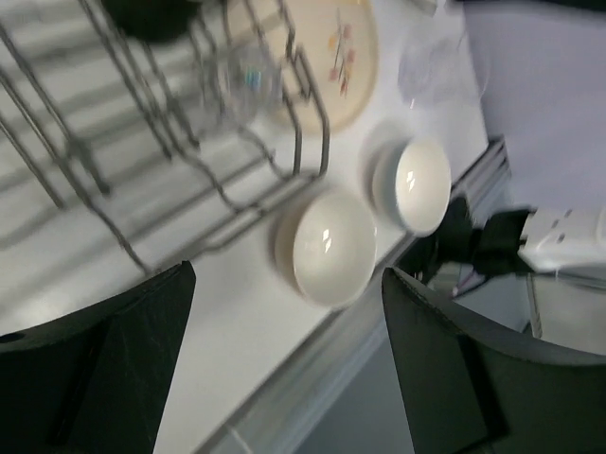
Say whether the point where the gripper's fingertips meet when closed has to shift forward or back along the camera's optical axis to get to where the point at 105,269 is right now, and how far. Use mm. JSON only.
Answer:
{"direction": "forward", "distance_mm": 137}

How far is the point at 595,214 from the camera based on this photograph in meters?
0.40

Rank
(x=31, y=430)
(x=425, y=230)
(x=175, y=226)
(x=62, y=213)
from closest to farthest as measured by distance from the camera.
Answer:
(x=31, y=430) < (x=62, y=213) < (x=175, y=226) < (x=425, y=230)

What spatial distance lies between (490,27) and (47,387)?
2.508ft

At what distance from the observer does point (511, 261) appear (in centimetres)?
46.4

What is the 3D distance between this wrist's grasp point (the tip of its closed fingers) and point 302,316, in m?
0.29

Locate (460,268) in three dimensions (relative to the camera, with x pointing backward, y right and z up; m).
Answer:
(-0.626, 0.269, -0.066)

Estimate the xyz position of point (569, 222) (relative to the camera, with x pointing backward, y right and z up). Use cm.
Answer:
(-41.7, 30.5, 0.8)

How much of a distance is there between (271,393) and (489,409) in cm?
37.3

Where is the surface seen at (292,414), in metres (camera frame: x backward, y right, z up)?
(-0.422, -0.011, -0.212)

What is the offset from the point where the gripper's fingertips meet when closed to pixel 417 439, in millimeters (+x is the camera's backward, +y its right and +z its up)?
(44, 39, -42)

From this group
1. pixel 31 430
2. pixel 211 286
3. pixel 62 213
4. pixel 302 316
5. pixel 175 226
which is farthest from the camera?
pixel 302 316

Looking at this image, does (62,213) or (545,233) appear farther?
(545,233)

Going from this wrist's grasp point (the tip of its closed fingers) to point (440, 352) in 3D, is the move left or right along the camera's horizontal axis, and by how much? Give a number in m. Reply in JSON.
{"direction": "right", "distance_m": 0.039}

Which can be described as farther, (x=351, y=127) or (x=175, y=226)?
(x=351, y=127)

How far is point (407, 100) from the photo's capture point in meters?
0.52

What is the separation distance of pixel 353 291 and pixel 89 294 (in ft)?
0.80

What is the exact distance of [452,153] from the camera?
2.007ft

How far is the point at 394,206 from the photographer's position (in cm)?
43.2

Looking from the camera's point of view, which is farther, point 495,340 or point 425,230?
point 425,230

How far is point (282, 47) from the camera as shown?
1.217ft

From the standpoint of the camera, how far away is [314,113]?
40.4 cm

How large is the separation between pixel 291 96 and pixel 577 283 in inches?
28.60

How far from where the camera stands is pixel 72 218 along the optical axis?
26.9 centimetres

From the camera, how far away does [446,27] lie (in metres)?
0.57

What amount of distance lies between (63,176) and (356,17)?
35.8 cm

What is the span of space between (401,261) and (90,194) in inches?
15.77
